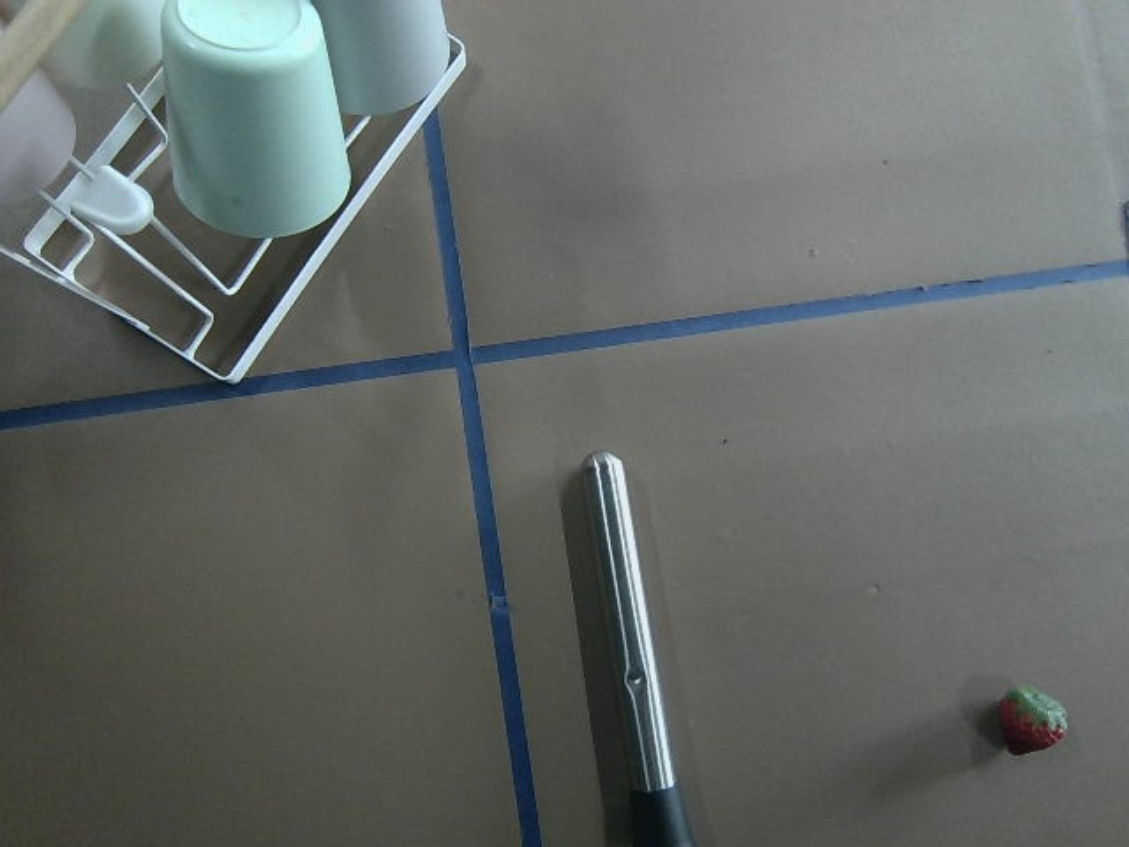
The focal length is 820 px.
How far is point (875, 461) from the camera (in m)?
0.457
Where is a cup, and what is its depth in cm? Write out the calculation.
Location: (256, 142)
Endpoints: (170, 122), (337, 111)
Apparent span = √((337 − 170)² + (122 − 111)²) = 167 px
Physical span ≈ 6.4 cm
Distance from the camera = focal length × physical span ÷ apparent span = 820 × 6.4 ÷ 167 = 31.4 cm
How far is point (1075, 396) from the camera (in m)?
0.469
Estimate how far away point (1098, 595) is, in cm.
45.6
